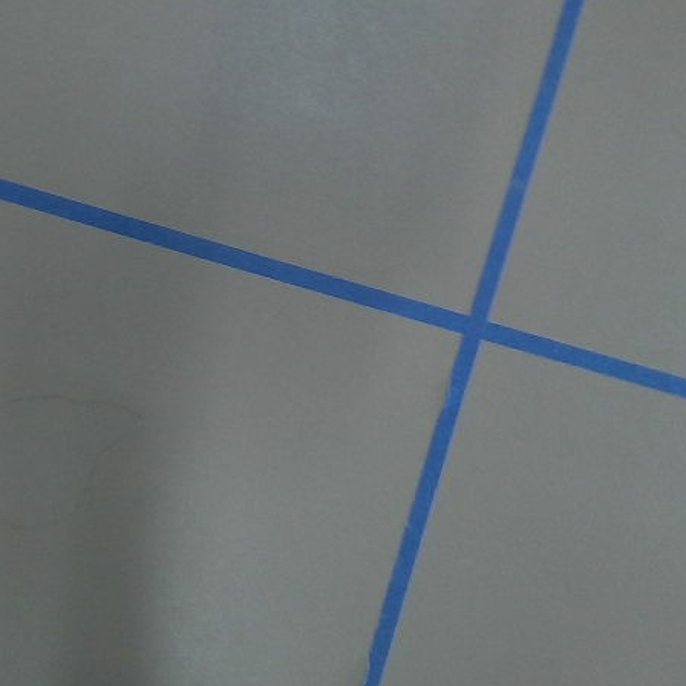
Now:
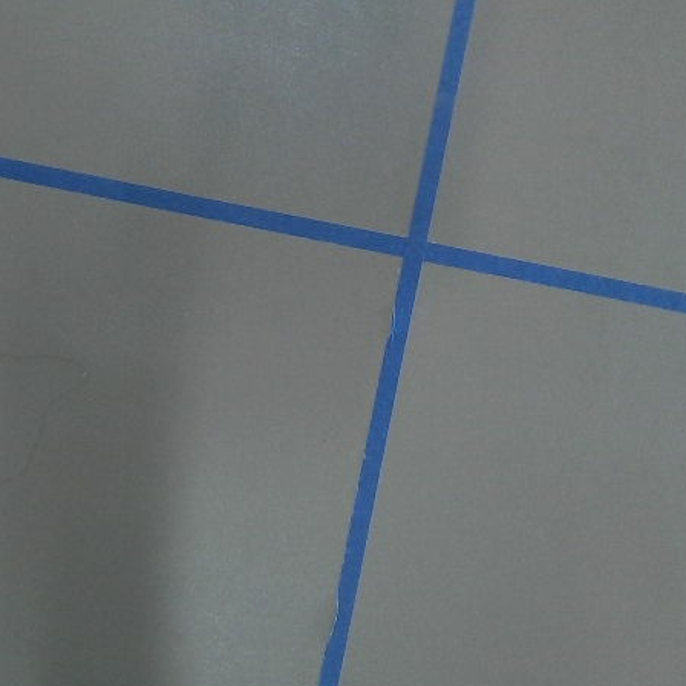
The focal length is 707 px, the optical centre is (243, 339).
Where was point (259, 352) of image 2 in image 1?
[312, 415]
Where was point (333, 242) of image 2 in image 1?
[392, 313]
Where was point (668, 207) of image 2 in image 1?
out of view
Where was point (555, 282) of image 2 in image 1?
[605, 369]
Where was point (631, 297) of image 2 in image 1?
[678, 390]
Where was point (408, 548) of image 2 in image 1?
[441, 620]
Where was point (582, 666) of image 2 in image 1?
out of view
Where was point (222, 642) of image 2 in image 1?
out of view
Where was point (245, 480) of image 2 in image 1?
[288, 540]
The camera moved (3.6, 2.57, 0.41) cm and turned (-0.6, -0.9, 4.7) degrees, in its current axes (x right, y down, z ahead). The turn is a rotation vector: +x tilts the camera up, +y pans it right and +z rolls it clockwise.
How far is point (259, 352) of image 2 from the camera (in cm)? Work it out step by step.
In image 1: (312, 415)
Lens distortion: small
With the camera's turn undone = (312, 415) rotated by (0.6, 0.9, -4.7) degrees = (329, 401)
Parallax in x = 329 - 259 = 70 px
Pixels from centre = 329 - 243 = 86 px
Depth = (focal length · move right - pixels from centre · move ahead) / parallax = (707 · 3.6 - 86 · 0.41) / 70 = (2545.2 - 35.26) / 70 = 2509.94 / 70 = 35.9 cm
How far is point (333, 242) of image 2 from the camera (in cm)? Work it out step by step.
In image 1: (392, 313)
Lens distortion: small
With the camera's turn undone = (392, 313) rotated by (0.6, 0.9, -4.7) degrees = (401, 293)
Parallax in x = 401 - 333 = 68 px
Pixels from centre = 401 - 243 = 158 px
Depth = (focal length · move right - pixels from centre · move ahead) / parallax = (707 · 3.6 - 158 · 0.41) / 68 = (2545.2 - 64.78) / 68 = 2480.42 / 68 = 36.5 cm
